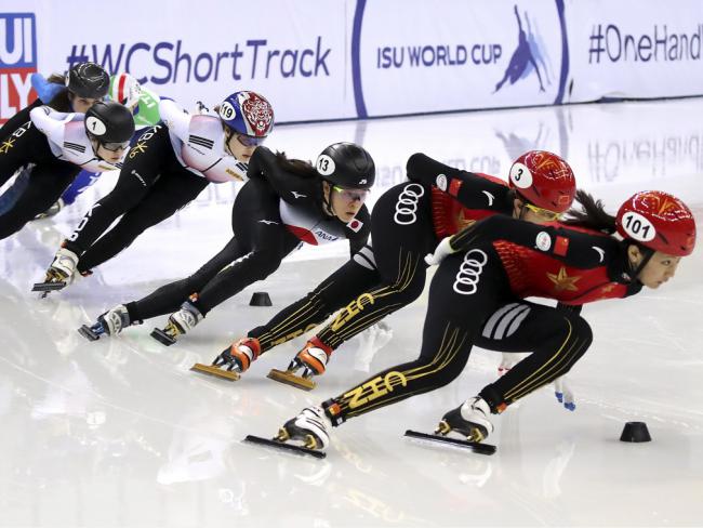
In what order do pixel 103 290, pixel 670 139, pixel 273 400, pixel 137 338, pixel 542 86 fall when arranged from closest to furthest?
pixel 273 400, pixel 137 338, pixel 103 290, pixel 670 139, pixel 542 86

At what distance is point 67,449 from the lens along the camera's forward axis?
300 inches

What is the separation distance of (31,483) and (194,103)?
1687cm

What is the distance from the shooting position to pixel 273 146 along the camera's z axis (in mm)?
21812

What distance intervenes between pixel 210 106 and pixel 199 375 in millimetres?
14799

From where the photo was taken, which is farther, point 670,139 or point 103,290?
point 670,139

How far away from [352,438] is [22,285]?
465 centimetres

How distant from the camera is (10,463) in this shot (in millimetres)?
7301

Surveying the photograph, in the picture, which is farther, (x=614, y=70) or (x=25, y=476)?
(x=614, y=70)

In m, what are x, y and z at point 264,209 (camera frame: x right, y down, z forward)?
(-0.37, -0.23, 10.27)

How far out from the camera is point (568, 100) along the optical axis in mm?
32125

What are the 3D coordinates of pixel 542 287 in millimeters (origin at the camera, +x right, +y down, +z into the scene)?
(631, 77, 7973)

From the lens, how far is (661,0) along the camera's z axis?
33437mm

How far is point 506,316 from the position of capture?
25.6ft

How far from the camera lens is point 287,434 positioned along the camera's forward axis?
25.1 feet

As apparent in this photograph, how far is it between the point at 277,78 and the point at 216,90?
1156mm

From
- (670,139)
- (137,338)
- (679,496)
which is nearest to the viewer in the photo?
(679,496)

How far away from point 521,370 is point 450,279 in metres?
0.39

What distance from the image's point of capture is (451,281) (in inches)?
306

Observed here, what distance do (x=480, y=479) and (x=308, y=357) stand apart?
81.0 inches

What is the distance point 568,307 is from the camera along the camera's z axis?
8281mm

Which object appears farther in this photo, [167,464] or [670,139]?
[670,139]

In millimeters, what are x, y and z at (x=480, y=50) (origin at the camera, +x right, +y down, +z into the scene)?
(1577, -2607, 29453)
